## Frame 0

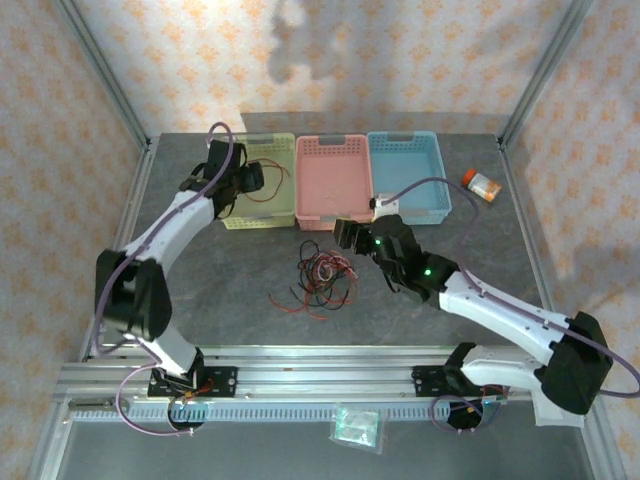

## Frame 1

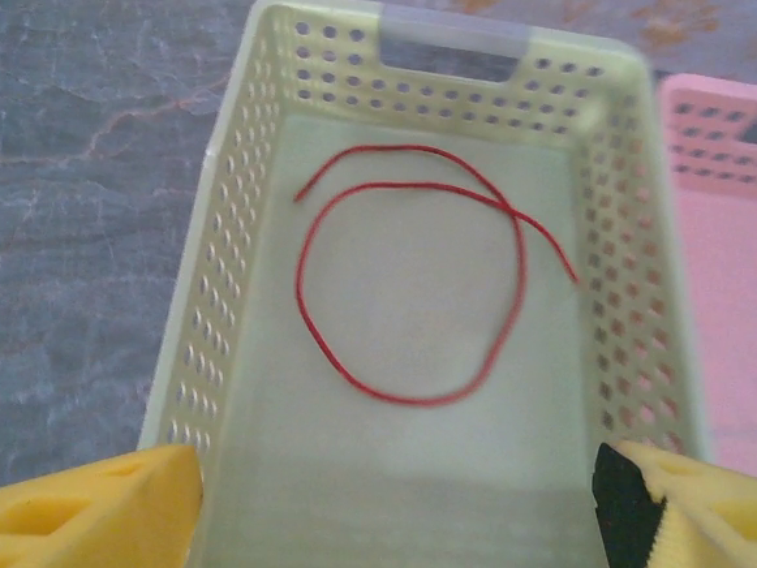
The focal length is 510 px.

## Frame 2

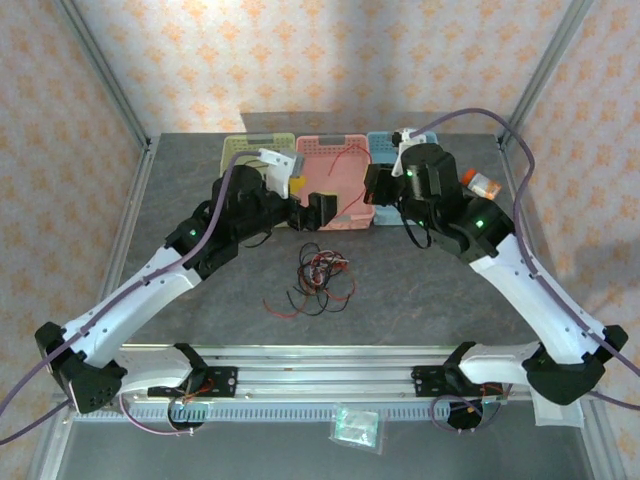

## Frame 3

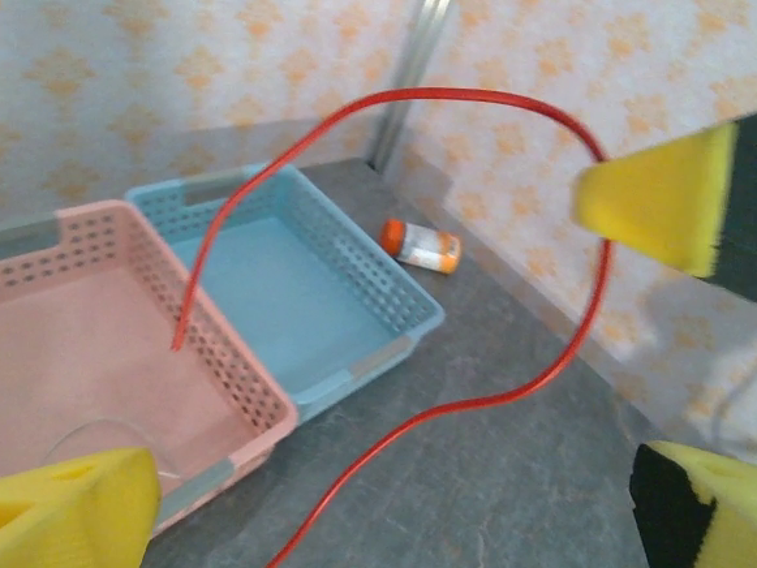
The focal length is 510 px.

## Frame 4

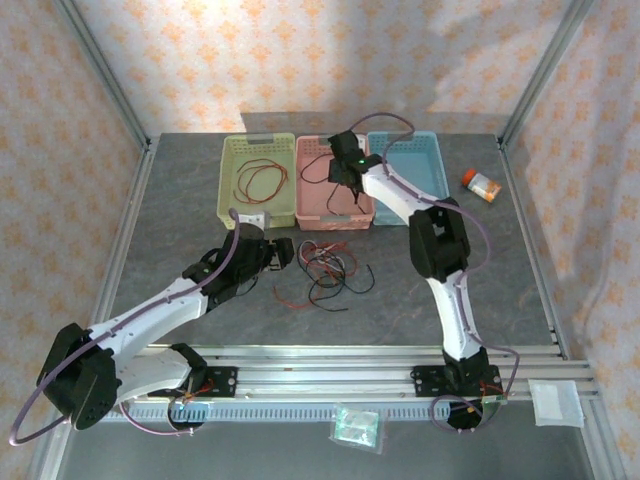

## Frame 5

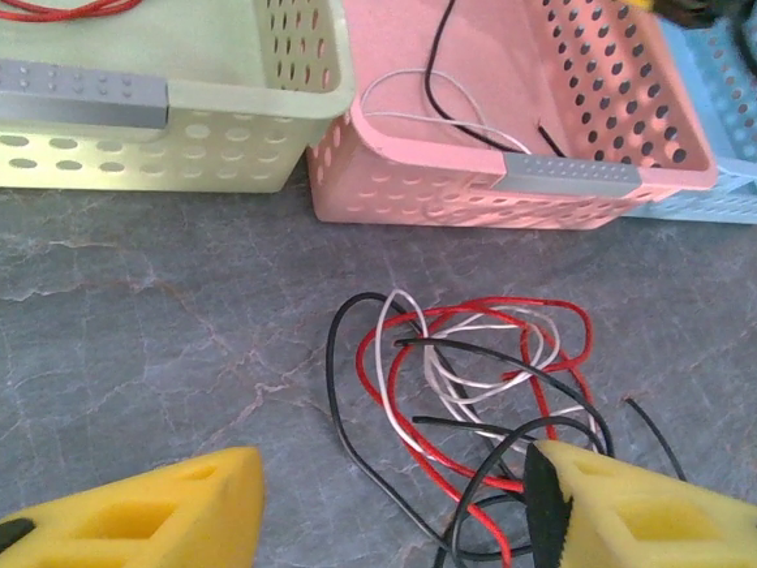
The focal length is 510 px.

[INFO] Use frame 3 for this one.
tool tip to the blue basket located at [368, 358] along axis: 31.7 cm.
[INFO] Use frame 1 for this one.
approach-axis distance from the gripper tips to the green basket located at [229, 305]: 14.8 cm.
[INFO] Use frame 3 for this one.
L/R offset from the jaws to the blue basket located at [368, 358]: 2.2 cm to the left.
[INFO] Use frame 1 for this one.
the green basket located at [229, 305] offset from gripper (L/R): 7.9 cm to the left.
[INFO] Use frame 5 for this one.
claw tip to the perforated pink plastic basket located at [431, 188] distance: 16.0 cm.
